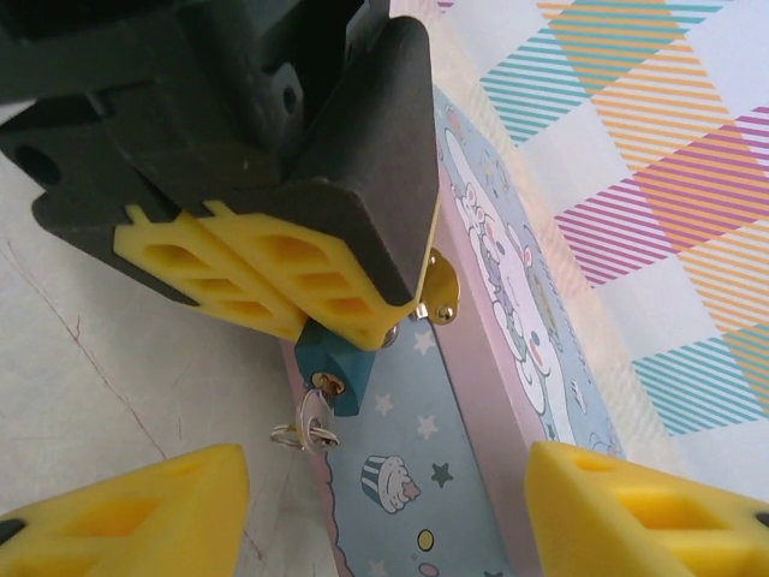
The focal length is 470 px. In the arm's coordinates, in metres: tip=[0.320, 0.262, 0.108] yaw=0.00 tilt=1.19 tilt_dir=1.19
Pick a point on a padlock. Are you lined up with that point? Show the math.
Padlock: at (327, 361)
Spot straight below the gripper: (185, 518)
Error right in the image ≈ -0.010 m, after correcting for the viewing angle (in raw pixels, the point is right of the landing spot)
Error up in the image ≈ 0.022 m
Image right, in the arm's axes = (cos(yaw), sin(yaw)) = (cos(0.00), sin(0.00)) = (1.000, 0.000)
Image up, in the arm's axes = (-sin(yaw), cos(yaw)) = (0.000, 1.000)
Move = error right × image right + error up × image up = -0.010 × (1.000, 0.000) + 0.022 × (0.000, 1.000) = (-0.010, 0.022) m
Target = tip + move = (0.320, 0.262) + (-0.010, 0.022) = (0.310, 0.284) m
Distance to move = √((-0.010)² + 0.022²) = 0.024 m
Lined up (within 0.02 m)? 0.024 ≥ 0.02, so no
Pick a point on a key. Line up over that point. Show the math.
Key: at (317, 412)
Spot straight below the gripper: (185, 518)
Error right in the image ≈ -0.006 m, after correcting for the viewing angle (in raw pixels, the point is right of the landing spot)
Error up in the image ≈ 0.014 m
Image right, in the arm's axes = (cos(yaw), sin(yaw)) = (cos(0.00), sin(0.00)) = (1.000, 0.000)
Image up, in the arm's axes = (-sin(yaw), cos(yaw)) = (0.000, 1.000)
Move = error right × image right + error up × image up = -0.006 × (1.000, 0.000) + 0.014 × (0.000, 1.000) = (-0.006, 0.014) m
Target = tip + move = (0.320, 0.262) + (-0.006, 0.014) = (0.314, 0.276) m
Distance to move = √((-0.006)² + 0.014²) = 0.015 m
Already lined up (within 0.02 m)? 0.015 < 0.02, so yes
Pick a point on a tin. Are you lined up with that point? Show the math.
Tin: at (511, 361)
Spot straight below the gripper: (185, 518)
Error right in the image ≈ 0.045 m
Error up in the image ≈ 0.035 m
Image right, in the arm's axes = (cos(yaw), sin(yaw)) = (cos(0.00), sin(0.00)) = (1.000, 0.000)
Image up, in the arm's axes = (-sin(yaw), cos(yaw)) = (0.000, 1.000)
Move = error right × image right + error up × image up = 0.045 × (1.000, 0.000) + 0.035 × (0.000, 1.000) = (0.045, 0.035) m
Target = tip + move = (0.320, 0.262) + (0.045, 0.035) = (0.365, 0.297) m
Distance to move = √(0.045² + 0.035²) = 0.057 m
Lined up (within 0.02 m)? 0.057 ≥ 0.02, so no
